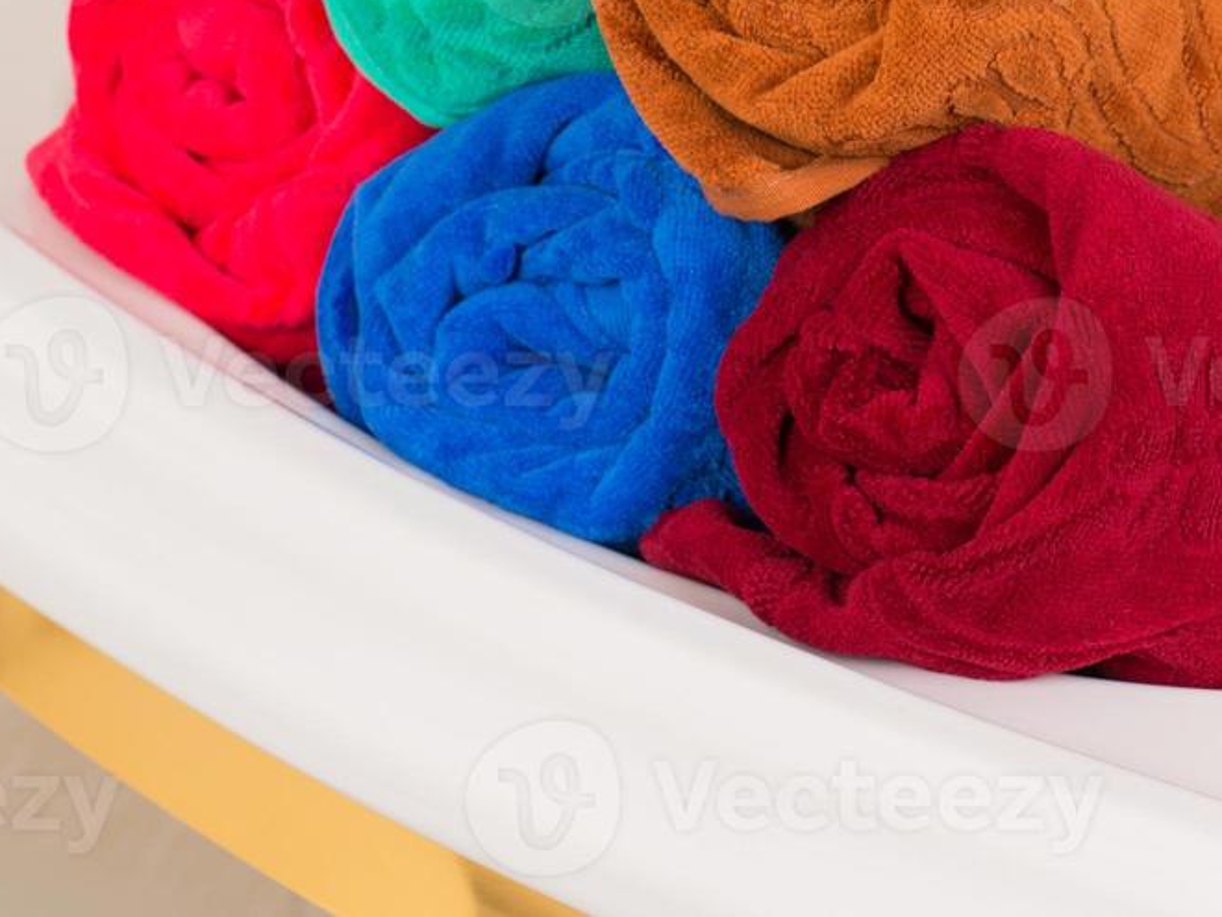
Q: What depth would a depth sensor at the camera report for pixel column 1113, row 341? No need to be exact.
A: 1005 mm
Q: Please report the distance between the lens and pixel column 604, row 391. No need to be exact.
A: 1071 mm
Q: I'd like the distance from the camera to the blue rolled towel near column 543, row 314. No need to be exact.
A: 1073 mm
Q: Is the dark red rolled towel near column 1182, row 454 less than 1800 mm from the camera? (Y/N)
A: Y
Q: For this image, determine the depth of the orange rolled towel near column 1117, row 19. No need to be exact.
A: 1050 mm
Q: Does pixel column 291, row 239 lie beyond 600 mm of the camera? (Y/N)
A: Y
